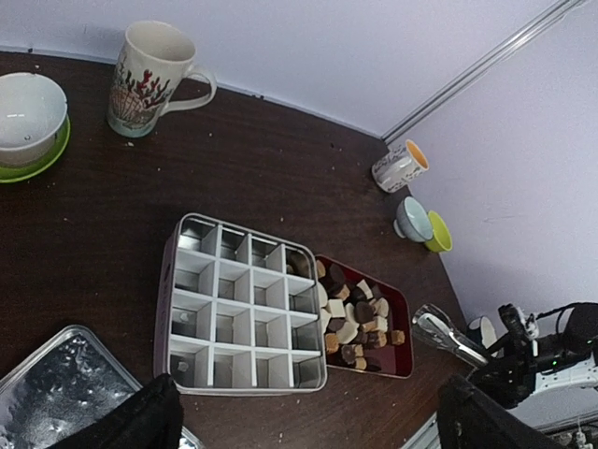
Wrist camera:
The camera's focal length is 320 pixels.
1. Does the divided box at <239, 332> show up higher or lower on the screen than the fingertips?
Higher.
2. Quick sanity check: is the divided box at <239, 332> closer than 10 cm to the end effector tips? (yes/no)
No.
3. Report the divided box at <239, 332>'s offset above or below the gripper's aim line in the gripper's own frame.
Down: 14.8 cm.
